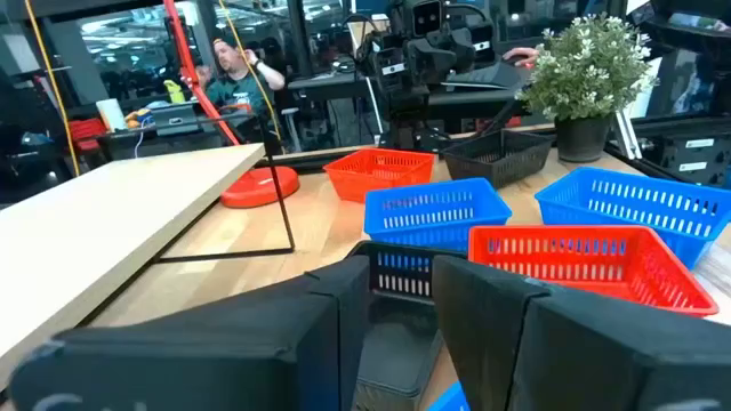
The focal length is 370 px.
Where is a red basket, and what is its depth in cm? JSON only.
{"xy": [382, 163], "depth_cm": 68.9}
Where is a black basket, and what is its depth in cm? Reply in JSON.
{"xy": [506, 163], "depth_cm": 60.3}
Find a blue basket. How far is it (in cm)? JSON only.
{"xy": [442, 211], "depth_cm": 51.9}
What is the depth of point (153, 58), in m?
2.785
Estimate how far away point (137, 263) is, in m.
0.215
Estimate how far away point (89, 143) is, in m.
2.055
